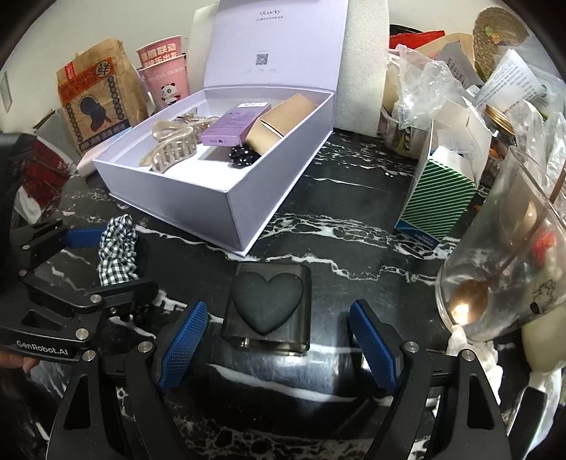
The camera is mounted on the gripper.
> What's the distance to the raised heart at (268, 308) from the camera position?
97 mm.
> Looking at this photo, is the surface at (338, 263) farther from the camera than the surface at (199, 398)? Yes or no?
Yes.
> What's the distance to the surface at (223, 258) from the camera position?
157 mm.
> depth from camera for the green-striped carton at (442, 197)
117 mm.
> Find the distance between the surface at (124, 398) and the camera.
90 mm.
